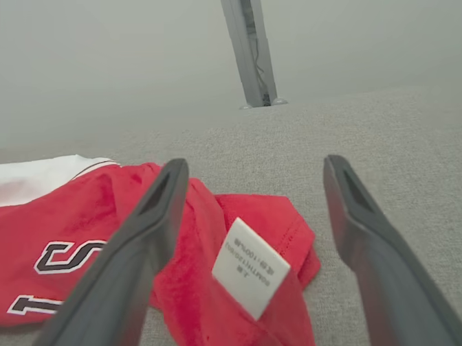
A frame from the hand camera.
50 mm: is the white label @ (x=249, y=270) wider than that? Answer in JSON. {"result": false}
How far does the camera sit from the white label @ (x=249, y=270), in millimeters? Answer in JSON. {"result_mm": 121}
